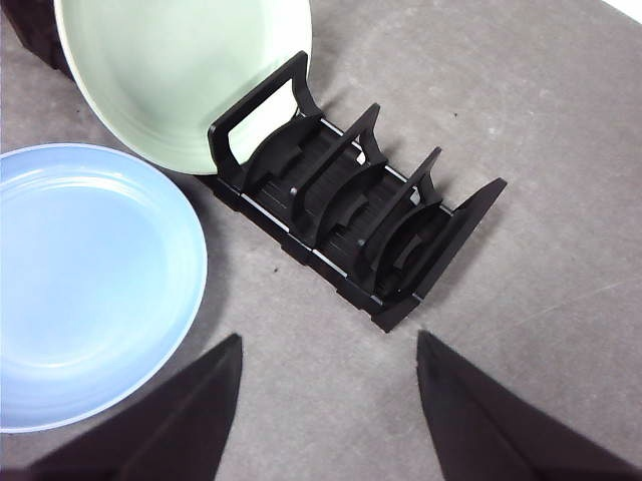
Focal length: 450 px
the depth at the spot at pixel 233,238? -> 357 mm
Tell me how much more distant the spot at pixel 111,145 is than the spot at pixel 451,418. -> 279 mm
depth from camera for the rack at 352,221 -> 368 mm
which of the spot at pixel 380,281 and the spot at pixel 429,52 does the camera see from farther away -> the spot at pixel 429,52
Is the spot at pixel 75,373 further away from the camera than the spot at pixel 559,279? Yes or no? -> no
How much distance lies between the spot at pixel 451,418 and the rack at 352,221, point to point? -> 278 mm
